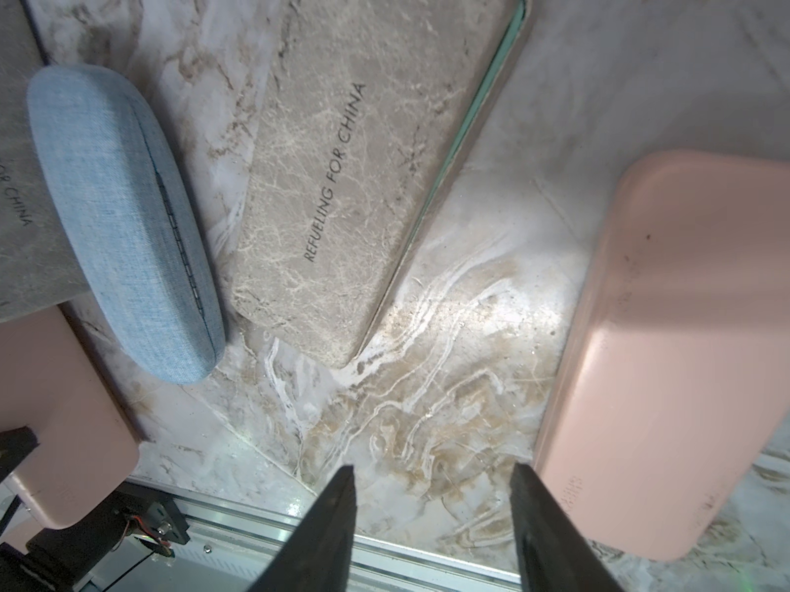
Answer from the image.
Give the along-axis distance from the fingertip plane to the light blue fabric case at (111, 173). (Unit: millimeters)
88

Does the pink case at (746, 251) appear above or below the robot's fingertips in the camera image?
above

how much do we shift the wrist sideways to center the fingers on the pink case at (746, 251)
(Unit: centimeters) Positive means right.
+9.0

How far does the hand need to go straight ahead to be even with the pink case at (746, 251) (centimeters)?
3.0

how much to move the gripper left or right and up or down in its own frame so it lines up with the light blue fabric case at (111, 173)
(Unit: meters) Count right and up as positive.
(-0.143, +0.067)

